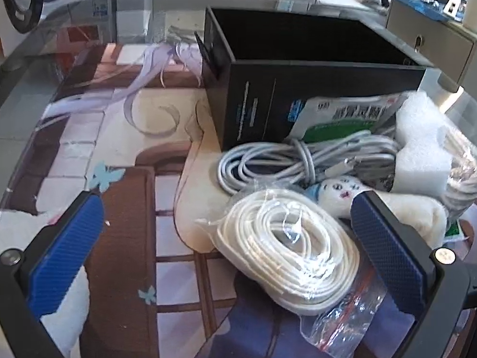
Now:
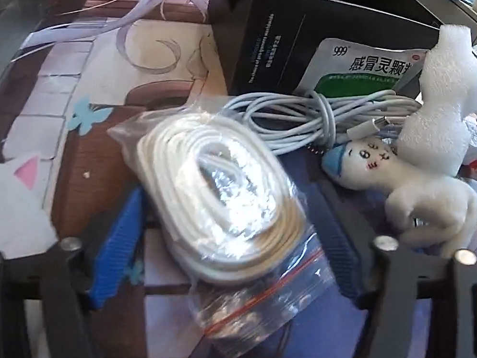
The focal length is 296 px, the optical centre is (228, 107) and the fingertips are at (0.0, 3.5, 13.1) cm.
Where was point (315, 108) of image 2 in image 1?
[298, 154]
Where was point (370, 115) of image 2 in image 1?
[346, 156]
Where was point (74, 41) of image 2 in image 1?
[87, 112]
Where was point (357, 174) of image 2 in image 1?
[332, 203]
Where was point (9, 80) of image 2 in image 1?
[34, 147]
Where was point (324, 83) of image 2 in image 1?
[311, 133]
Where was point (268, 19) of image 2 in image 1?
[245, 87]
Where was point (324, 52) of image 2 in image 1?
[309, 108]
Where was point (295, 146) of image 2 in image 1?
[283, 186]
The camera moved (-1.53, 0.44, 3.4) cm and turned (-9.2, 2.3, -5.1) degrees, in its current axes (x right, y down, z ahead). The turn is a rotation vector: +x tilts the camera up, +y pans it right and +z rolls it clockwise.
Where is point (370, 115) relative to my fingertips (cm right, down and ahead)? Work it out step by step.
Match in image 1: (346, 156)
Lens distortion: too large to triangulate
Estimated depth ≈ 14.9 cm
Right of the camera ≈ 7.8 cm
Down from the camera ≈ 0.5 cm
Offset = (right, down, depth) - fingertips = (7.8, 0.5, 14.9) - (0.0, 3.5, 13.1) = (7.8, -3.0, 1.8) cm
Between the fingers? no
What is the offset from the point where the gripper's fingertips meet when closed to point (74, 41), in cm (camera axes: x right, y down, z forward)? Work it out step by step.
Match in image 1: (87, 112)
Lens distortion: too large to triangulate
Estimated depth ≈ 19.6 cm
Right of the camera ≈ -11.6 cm
Down from the camera ≈ -4.9 cm
Offset = (right, down, depth) - fingertips = (-11.6, -4.9, 19.6) - (0.0, 3.5, 13.1) = (-11.6, -8.4, 6.5) cm
Between the fingers? no
